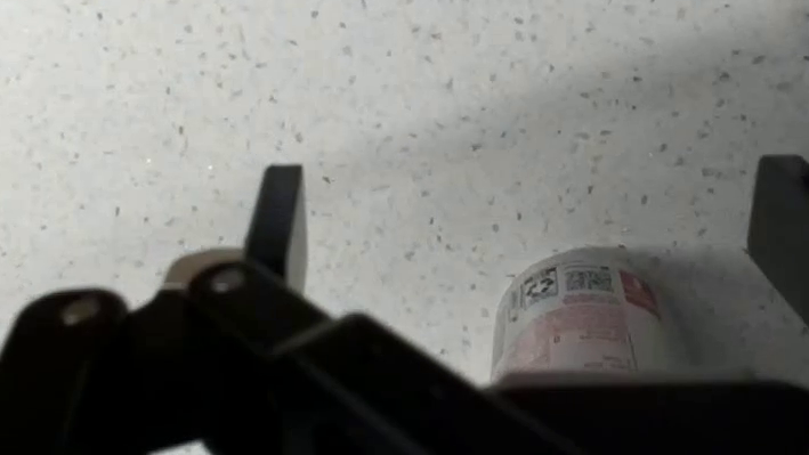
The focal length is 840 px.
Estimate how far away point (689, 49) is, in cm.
24.4
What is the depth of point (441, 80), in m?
0.258
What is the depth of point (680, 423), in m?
0.090
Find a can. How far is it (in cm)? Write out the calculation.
Location: (580, 315)
Edges: (496, 317), (660, 307)
Span in the image = √((660 − 496)² + (317 − 307)²) = 164 px
True span ≈ 4.5 cm
Depth = focal length × true span / span in the image = 840 × 4.5 / 164 = 23.0 cm
